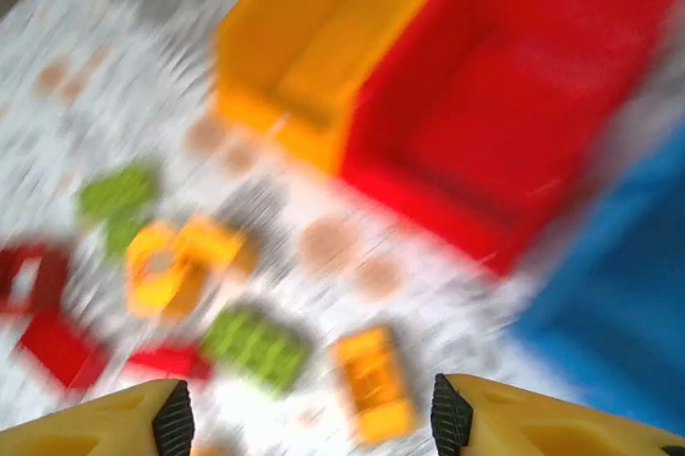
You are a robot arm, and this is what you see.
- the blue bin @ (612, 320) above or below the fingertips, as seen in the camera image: Above.
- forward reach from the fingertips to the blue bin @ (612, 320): 14.2cm.
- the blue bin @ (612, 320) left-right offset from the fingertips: Right: 16.9cm.
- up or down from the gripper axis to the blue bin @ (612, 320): Down.
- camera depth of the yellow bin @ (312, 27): 38.8cm.
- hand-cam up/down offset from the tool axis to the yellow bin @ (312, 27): Up: 4.8cm.
